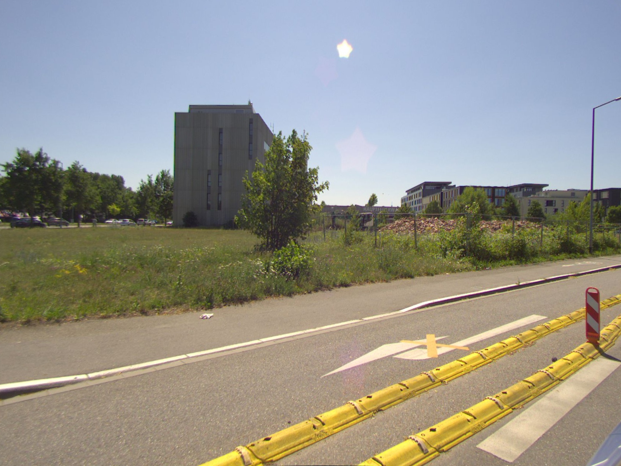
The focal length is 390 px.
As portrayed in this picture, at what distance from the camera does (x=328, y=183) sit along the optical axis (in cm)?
1648

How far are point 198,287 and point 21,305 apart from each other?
2.62 metres

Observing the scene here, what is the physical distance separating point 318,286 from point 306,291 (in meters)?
0.44

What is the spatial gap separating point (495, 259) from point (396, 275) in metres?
6.59

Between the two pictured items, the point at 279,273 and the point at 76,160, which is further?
the point at 76,160

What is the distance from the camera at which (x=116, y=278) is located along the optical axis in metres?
9.02

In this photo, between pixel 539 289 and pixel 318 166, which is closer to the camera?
pixel 539 289

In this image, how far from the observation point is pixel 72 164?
6194 centimetres

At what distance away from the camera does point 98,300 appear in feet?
21.0

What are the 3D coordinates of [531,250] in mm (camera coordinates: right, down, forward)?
(10261, 777, 17458)

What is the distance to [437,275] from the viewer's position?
11208 mm

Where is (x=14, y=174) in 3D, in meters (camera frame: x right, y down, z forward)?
(-38.83, -7.37, 52.19)

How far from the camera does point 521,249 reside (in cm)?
1670

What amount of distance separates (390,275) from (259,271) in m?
3.57

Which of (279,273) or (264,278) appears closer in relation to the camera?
(264,278)

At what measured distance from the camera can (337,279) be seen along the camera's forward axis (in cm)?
953

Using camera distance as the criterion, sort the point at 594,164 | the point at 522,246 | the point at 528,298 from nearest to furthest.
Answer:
the point at 528,298 → the point at 522,246 → the point at 594,164

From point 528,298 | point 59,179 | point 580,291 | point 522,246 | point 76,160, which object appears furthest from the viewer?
point 76,160

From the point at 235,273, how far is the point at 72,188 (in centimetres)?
6465

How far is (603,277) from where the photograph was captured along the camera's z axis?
483 inches

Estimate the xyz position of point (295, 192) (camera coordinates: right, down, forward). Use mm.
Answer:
(-636, -1674, 16585)

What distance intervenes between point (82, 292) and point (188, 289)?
1.78 m

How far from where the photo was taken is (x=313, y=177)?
1711 cm
